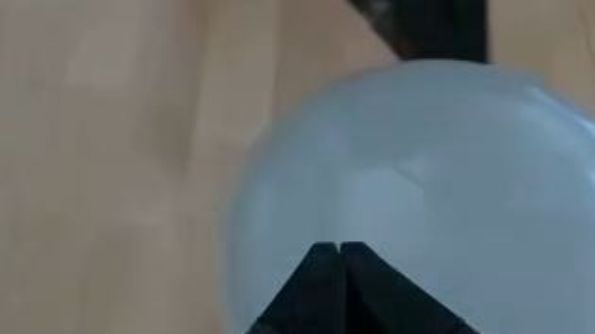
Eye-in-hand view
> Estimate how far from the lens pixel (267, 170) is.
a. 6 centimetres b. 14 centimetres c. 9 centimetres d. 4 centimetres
b
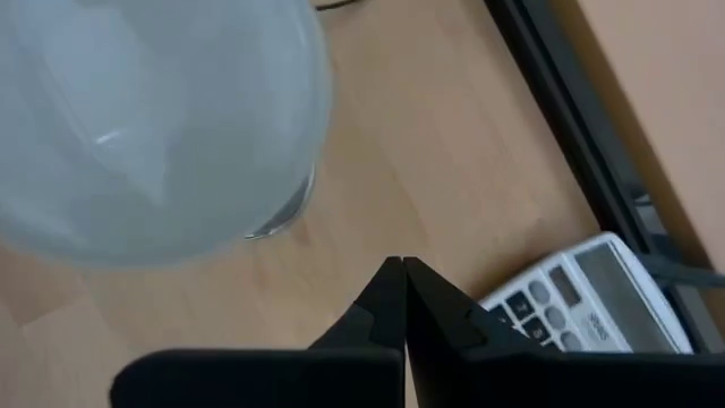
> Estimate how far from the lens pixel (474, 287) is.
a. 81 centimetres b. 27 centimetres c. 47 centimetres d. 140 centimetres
b
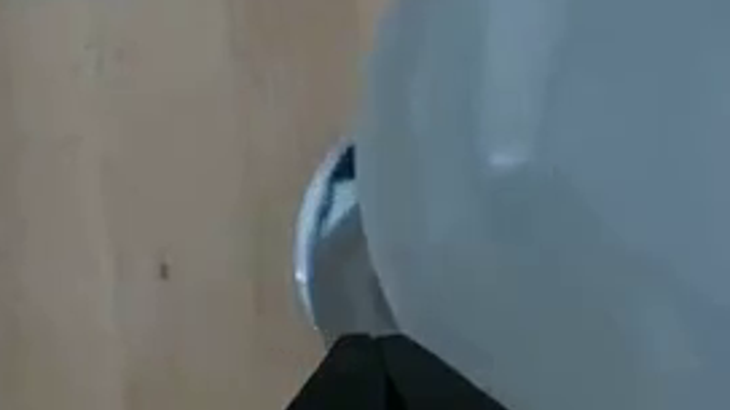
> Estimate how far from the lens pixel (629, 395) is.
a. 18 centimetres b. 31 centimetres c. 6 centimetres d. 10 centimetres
d
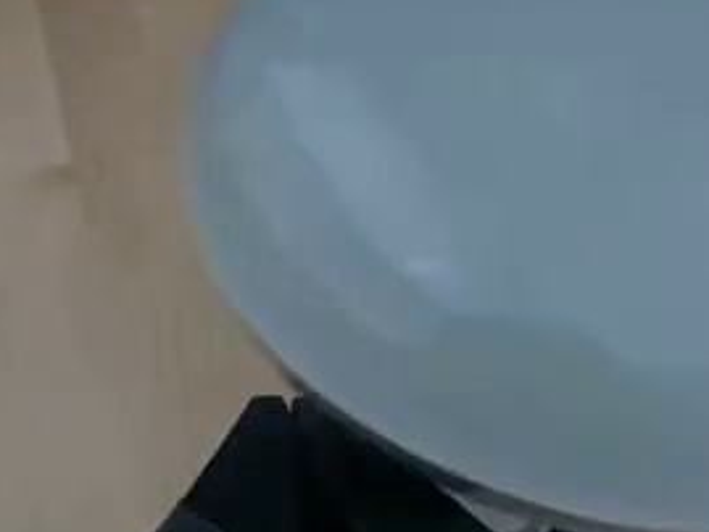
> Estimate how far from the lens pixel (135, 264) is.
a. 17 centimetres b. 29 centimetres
b
